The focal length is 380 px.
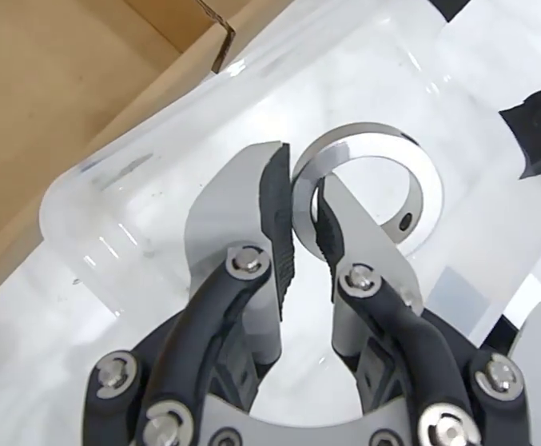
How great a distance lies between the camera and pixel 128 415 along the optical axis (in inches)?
2.86

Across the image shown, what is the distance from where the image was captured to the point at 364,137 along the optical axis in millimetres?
127

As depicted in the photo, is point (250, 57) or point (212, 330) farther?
point (250, 57)

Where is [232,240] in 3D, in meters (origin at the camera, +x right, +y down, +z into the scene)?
(-0.010, 0.005, 0.102)

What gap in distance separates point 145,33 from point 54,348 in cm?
19.7

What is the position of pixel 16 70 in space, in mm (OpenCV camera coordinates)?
(-149, -89, 223)

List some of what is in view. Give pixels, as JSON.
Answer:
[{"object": "clear plastic tray", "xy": [144, 199]}, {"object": "metal ring", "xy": [406, 160]}]

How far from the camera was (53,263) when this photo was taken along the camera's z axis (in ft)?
0.750

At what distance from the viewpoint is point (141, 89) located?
24.3cm

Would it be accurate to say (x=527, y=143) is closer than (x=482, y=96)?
Yes

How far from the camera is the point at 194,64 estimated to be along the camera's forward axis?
18.8 centimetres

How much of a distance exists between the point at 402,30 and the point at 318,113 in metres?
0.115

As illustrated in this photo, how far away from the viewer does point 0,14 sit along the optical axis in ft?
0.720

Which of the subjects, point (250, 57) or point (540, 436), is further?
point (540, 436)

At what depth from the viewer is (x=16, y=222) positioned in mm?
159

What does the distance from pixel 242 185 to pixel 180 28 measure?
0.527 ft

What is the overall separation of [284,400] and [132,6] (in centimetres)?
27.7

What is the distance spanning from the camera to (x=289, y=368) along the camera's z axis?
0.886 ft
